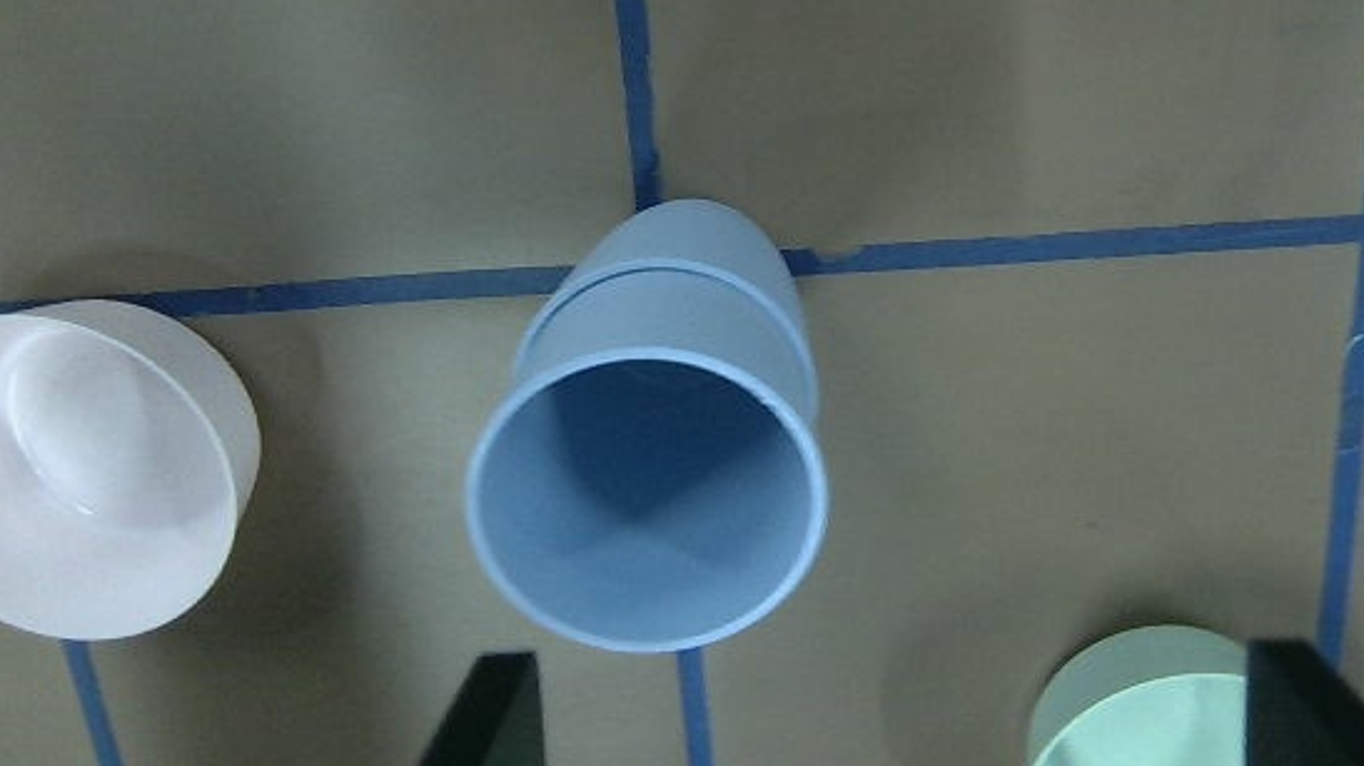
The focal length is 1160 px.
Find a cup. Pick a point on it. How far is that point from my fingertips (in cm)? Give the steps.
Where the fingertips would meet: pixel (886, 676), depth ≈ 16.0 cm
Cup: pixel (128, 427), depth ≈ 41.0 cm
Ahead = object depth − fingertip depth = 41.0 − 16.0 = 25.0 cm
Right of the fingertips ≈ -25.0 cm
Down from the fingertips ≈ 0.2 cm
Straight-line distance = √(ahead² + right² + down²) = √(25.0² + (-25.0)² + 0.2²) = 35.4 cm
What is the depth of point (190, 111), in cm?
37.8
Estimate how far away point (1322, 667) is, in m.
0.136
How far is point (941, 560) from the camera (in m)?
0.430
